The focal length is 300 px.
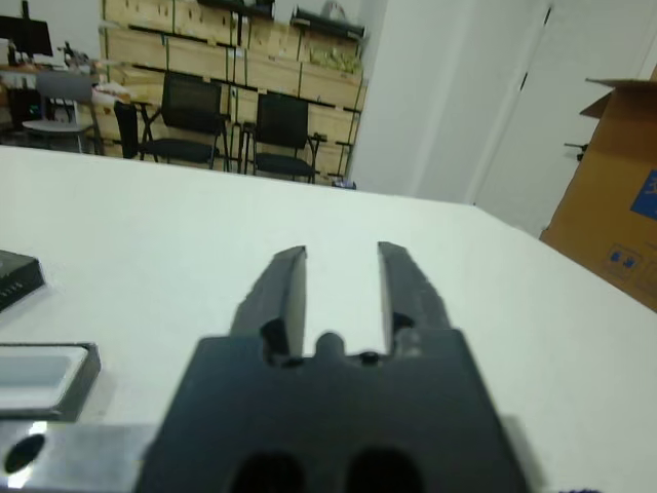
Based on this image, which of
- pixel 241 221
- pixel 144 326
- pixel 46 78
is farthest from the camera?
pixel 46 78

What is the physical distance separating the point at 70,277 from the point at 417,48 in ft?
8.651

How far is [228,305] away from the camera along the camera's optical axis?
0.276 metres

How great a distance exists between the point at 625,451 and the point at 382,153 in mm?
2542

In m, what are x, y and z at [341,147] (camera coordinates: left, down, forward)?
(-0.023, -1.014, 2.654)

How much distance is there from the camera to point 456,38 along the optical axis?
2.200m

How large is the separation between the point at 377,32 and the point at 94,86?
2.048 m

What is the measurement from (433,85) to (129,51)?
2.355 meters

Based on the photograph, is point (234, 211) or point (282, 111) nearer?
point (234, 211)

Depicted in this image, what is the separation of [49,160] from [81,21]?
3507 millimetres

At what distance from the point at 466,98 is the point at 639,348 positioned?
2537 mm

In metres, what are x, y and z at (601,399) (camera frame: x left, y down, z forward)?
(-0.239, 0.123, 0.272)

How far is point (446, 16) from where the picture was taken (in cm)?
213.9

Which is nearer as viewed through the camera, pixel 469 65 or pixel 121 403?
pixel 121 403

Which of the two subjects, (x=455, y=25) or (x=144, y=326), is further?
(x=455, y=25)

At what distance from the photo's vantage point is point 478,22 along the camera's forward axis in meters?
2.164

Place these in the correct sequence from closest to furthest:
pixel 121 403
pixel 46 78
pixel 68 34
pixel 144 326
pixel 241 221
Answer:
pixel 121 403, pixel 144 326, pixel 241 221, pixel 46 78, pixel 68 34

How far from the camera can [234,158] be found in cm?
250.0

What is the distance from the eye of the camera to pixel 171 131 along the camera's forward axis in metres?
2.324

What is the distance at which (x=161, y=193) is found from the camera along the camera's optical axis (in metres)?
0.478

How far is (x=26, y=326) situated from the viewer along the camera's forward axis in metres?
0.213

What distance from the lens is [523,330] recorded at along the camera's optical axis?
13.58 inches

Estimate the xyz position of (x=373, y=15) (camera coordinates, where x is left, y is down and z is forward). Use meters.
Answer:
(-0.262, -1.880, 2.295)
